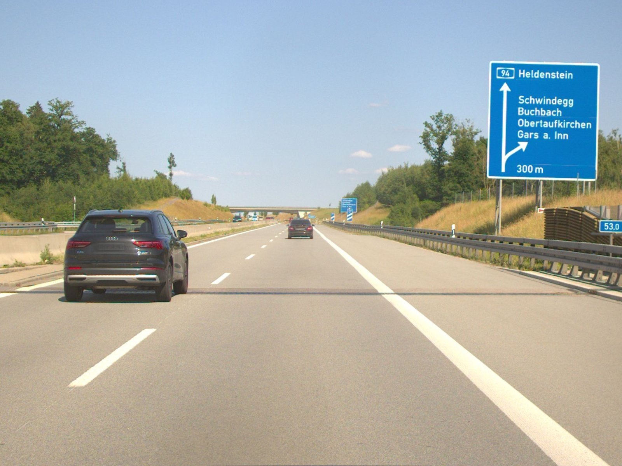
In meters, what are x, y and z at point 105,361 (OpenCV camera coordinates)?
(-2.11, 1.31, 13.70)

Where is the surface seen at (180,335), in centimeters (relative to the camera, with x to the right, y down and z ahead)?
(-163, 127, 1665)

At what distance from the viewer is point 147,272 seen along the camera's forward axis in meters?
20.1

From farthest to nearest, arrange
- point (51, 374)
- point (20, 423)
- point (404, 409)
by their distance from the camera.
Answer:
1. point (51, 374)
2. point (404, 409)
3. point (20, 423)

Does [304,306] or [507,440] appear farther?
[304,306]

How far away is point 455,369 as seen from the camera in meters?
13.2

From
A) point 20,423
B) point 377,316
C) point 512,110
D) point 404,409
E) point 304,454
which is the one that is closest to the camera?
point 304,454

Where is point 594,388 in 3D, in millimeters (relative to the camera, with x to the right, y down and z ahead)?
(2520, 1375, 11848)

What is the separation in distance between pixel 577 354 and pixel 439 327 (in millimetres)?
3688

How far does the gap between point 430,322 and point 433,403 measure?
8247 millimetres

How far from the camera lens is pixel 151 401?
1079cm

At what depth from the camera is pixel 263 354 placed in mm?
14537

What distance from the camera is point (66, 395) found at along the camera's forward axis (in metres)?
11.0

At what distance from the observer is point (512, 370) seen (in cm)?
1318

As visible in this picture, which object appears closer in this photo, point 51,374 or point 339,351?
point 51,374

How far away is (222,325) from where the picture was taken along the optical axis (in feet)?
59.8

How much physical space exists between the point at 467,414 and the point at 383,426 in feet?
2.99

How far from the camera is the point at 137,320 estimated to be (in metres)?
18.9

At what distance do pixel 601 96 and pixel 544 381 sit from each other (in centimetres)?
5356

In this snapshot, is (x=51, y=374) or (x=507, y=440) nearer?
(x=507, y=440)

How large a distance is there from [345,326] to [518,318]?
2927 millimetres

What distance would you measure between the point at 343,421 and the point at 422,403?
48.1 inches

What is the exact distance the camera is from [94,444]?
28.7ft
